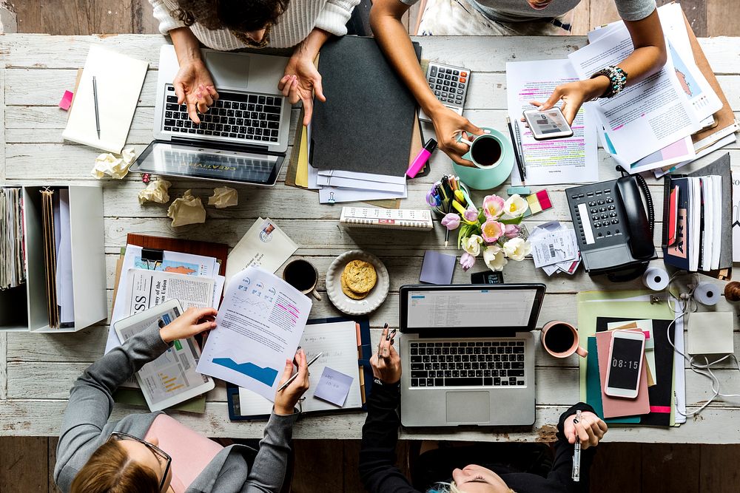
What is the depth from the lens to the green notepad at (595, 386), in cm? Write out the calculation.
Edges: (587, 337), (636, 423)
True span across the view ≈ 28.6 cm
Span in pixels = √((636 − 587)² + (423 − 337)²) = 99 px
Focal length ≈ 490 px
Depth = focal length × true span / span in pixels = 490 × 28.6 / 99 = 141.6 cm
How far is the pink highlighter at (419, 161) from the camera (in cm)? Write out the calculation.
Edges: (434, 139), (408, 179)
True span across the view ≈ 13.8 cm
Span in pixels = √((434 − 408)² + (179 − 139)²) = 48 px
Depth = focal length × true span / span in pixels = 490 × 13.8 / 48 = 140.9 cm
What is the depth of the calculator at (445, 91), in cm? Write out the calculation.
Edges: (427, 62), (427, 121)
True span across the view ≈ 17.4 cm
Span in pixels = 121 − 62 = 59 px
Depth = focal length × true span / span in pixels = 490 × 17.4 / 59 = 144.5 cm
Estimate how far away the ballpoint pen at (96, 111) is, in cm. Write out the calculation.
Edges: (93, 75), (99, 139)
True span across the view ≈ 18.6 cm
Span in pixels = √((99 − 93)² + (139 − 75)²) = 64 px
Depth = focal length × true span / span in pixels = 490 × 18.6 / 64 = 142.4 cm
